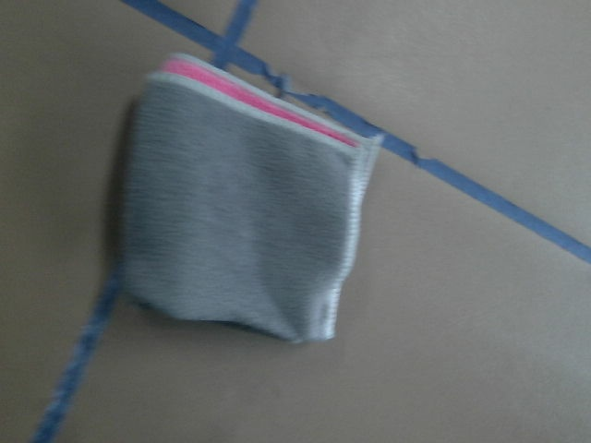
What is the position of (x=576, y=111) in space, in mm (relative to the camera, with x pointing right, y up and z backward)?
(196, 79, -298)

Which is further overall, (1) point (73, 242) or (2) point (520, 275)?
(2) point (520, 275)

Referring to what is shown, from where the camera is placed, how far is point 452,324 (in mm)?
279

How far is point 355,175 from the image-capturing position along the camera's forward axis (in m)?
0.240

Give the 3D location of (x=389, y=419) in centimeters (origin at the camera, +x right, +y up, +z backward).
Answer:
(5.9, -12.3, -27.0)

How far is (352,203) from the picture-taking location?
9.20 inches

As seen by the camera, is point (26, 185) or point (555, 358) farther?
point (555, 358)

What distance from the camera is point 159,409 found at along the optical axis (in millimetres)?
234

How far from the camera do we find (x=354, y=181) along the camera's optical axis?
23.8cm

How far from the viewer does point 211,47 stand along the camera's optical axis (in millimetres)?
239

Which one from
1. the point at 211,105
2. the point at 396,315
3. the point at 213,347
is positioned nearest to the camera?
the point at 211,105

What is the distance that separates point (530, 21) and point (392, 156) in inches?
5.43

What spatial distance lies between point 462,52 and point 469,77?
0.67 inches

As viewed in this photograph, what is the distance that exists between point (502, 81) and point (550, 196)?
0.085 metres

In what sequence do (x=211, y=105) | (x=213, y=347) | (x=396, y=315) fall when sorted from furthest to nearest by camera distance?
1. (x=396, y=315)
2. (x=213, y=347)
3. (x=211, y=105)

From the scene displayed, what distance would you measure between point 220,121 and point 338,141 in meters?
0.066

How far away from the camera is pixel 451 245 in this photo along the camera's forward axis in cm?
27.7

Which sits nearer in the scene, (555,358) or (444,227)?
(444,227)

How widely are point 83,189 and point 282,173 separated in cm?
10.3

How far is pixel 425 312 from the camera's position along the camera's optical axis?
274 mm

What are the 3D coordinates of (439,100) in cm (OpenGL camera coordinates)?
(9.1, 7.9, -27.3)

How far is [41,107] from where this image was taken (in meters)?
0.217
